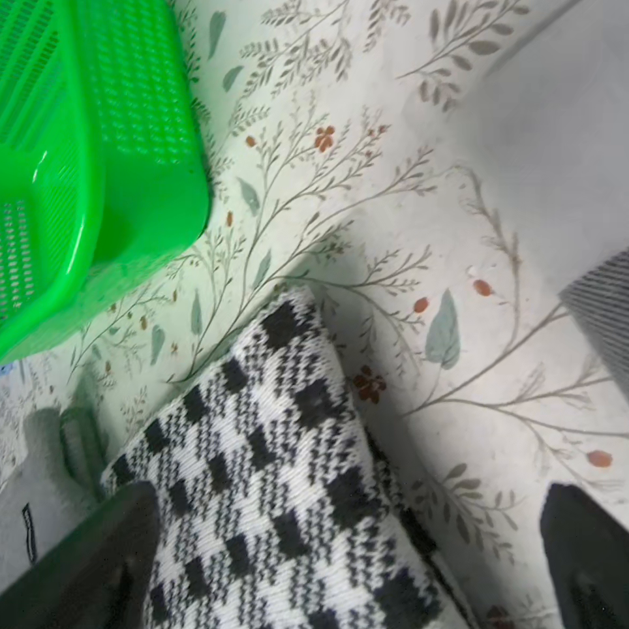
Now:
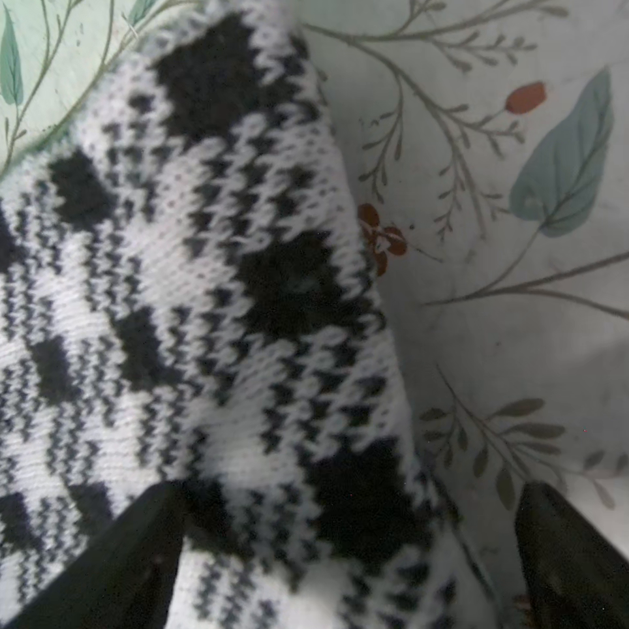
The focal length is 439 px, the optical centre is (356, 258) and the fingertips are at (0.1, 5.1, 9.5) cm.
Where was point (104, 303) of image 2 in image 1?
[243, 428]
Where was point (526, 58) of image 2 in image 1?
[417, 287]
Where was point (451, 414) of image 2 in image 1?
[425, 482]
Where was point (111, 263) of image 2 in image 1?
[246, 407]
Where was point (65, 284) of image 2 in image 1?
[226, 422]
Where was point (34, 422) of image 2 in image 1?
[208, 507]
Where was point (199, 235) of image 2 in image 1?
[279, 387]
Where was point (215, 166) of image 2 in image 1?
[284, 358]
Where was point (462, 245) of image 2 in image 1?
[410, 380]
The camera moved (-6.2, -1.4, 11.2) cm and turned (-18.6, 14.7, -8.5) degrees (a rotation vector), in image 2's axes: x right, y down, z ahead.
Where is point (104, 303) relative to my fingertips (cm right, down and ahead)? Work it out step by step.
In image 1: (243, 428)
Lens distortion: small, but non-square pixels can throw off triangulation
Depth ≈ 10.3 cm
Right of the camera = (x - centre x) · depth / focal length = (104 - 356) · 10.3 / 439 = -5.9 cm
Down from the camera = (y - centre y) · depth / focal length = (303 - 258) · 10.3 / 439 = 1.1 cm
Offset = (right, down, depth) - fingertips = (-5.9, 1.1, 10.3) - (0.1, 5.1, 9.5) = (-6.0, -4.0, 0.8) cm
Would the fingertips close on that exact spot? no
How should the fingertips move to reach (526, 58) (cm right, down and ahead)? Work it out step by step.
In image 1: (417, 287)
Lens distortion: small
Without the rotation = (417, 287) rotated by (18.6, -14.7, 8.5) degrees = (309, 142)
Shift in x = 309 - 526 = -217 px
Pixels from centre = 309 - 356 = -47 px
Depth = (focal length · move right - pixels from centre · move ahead) / shift = (439 · (-6.2) - (-47) · 11.2) / (-217) = (-2721.8 - (-526.4)) / (-217) = -2195.4 / (-217) = 10.1 cm
Right of the camera ≈ 3.9 cm
Down from the camera ≈ -4.3 cm
Offset = (right, down, depth) - fingertips = (3.9, -4.3, 10.1) - (0.1, 5.1, 9.5) = (3.8, -9.4, 0.6) cm
Would the fingertips close on that exact spot? no
